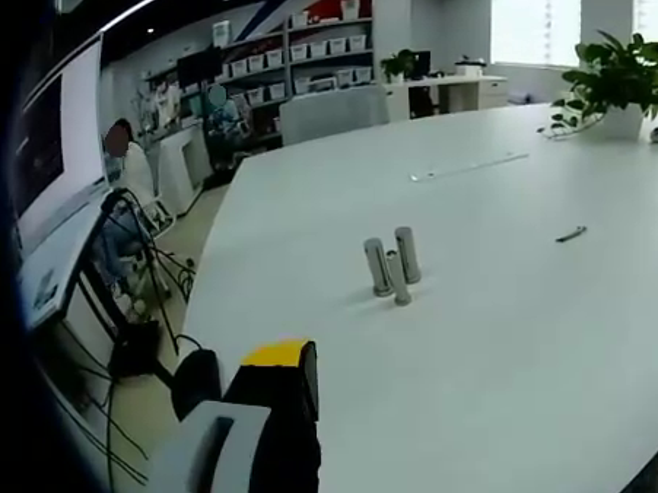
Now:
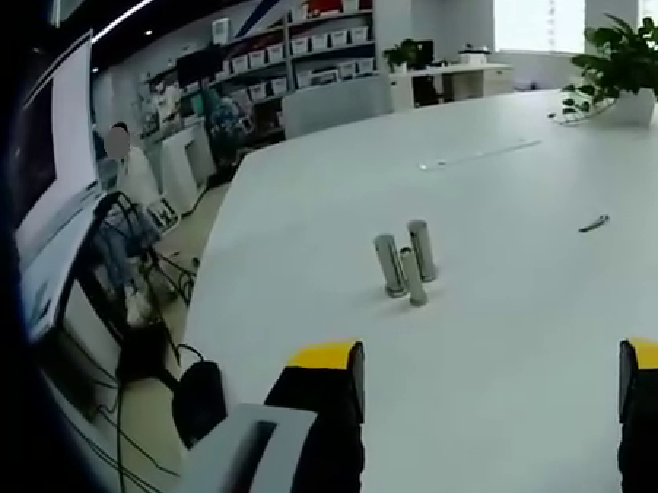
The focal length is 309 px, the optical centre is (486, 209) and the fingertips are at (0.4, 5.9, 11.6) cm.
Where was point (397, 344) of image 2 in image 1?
[381, 342]
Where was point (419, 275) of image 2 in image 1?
[403, 276]
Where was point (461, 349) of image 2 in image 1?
[441, 345]
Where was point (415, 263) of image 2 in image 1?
[400, 265]
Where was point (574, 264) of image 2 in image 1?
[555, 273]
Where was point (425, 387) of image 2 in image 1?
[405, 379]
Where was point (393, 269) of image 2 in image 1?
[380, 270]
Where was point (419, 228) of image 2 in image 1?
[405, 233]
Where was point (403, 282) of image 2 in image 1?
[389, 283]
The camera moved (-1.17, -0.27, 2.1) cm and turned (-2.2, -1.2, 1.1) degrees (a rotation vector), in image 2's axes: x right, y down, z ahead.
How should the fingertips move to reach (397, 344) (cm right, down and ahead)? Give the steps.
Same point in image 1: (381, 342)
Lens distortion: too large to triangulate
Estimated depth ≈ 24.6 cm
Right of the camera ≈ -7.9 cm
Down from the camera ≈ 11.9 cm
Offset = (right, down, depth) − fingertips = (-7.9, 11.9, 24.6) − (0.4, 5.9, 11.6) = (-8.3, 6.0, 13.0) cm
Between the fingers? no
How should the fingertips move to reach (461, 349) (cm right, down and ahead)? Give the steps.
Same point in image 1: (441, 345)
Lens distortion: too large to triangulate
Estimated depth ≈ 24.4 cm
Right of the camera ≈ -2.1 cm
Down from the camera ≈ 11.9 cm
Offset = (right, down, depth) − fingertips = (-2.1, 11.9, 24.4) − (0.4, 5.9, 11.6) = (-2.5, 6.0, 12.8) cm
Between the fingers? no
